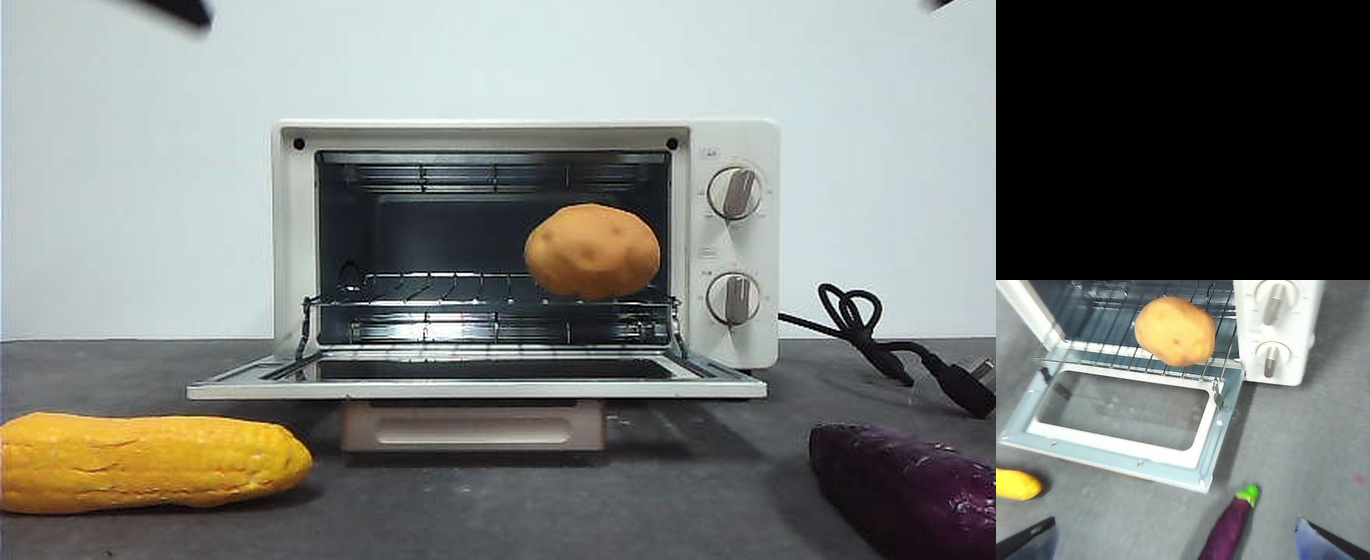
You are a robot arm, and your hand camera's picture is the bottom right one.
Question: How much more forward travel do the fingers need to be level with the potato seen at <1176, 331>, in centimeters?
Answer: approximately 23.7 centimeters

